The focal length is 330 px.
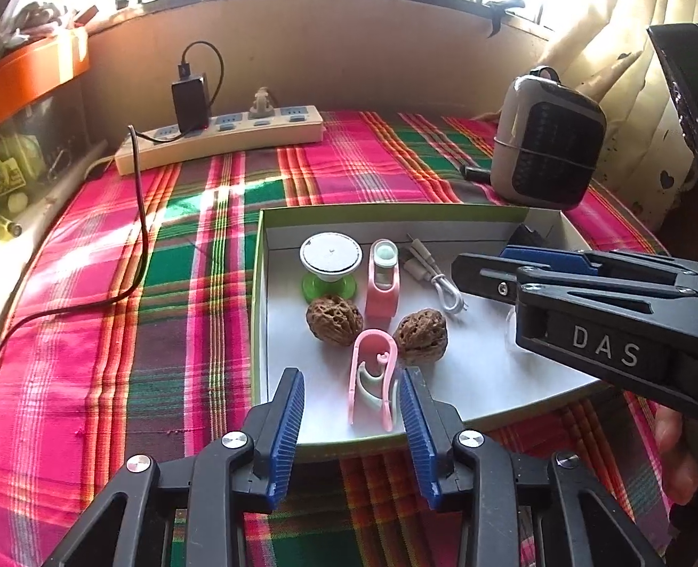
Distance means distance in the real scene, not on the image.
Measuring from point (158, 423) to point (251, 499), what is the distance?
0.361 ft

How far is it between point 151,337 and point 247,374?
69 millimetres

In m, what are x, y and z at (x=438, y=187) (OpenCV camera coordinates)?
(0.087, -0.094, 0.304)

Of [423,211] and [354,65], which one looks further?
[354,65]

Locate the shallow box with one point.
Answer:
(258,304)

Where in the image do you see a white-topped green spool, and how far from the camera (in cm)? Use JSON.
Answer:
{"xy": [330, 264], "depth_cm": 17.5}

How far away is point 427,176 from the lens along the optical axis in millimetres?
322

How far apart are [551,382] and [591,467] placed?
0.061 meters

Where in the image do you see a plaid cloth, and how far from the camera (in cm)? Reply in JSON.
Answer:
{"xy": [137, 304], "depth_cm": 18.7}

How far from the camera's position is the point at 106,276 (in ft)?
0.660

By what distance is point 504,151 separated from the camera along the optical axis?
0.267 metres

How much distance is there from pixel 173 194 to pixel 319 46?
1.086 feet

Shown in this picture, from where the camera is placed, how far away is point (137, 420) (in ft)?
0.452

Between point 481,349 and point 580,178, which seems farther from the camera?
point 580,178

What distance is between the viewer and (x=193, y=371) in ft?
0.531

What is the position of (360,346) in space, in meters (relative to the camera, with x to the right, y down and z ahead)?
(0.006, 0.031, 0.162)

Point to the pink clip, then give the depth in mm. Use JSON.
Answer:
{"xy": [373, 379], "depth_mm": 154}

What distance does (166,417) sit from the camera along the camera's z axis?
142 mm

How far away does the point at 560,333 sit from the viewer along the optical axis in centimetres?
7.6

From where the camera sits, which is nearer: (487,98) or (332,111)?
(332,111)

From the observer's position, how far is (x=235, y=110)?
45.2 centimetres
